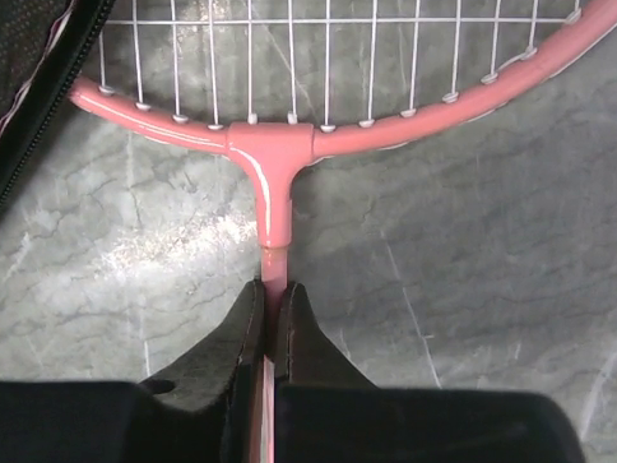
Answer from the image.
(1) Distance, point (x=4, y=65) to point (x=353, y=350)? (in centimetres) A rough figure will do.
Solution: Around 12 centimetres, point to point.
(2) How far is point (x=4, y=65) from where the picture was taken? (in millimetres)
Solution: It's roughly 122 millimetres from the lens.
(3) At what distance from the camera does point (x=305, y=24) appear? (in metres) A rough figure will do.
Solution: 0.12 metres.
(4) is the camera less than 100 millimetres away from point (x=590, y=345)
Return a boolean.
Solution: False
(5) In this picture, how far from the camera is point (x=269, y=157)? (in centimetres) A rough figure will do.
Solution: I'd estimate 12 centimetres.
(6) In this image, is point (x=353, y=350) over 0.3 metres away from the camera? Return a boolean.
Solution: False
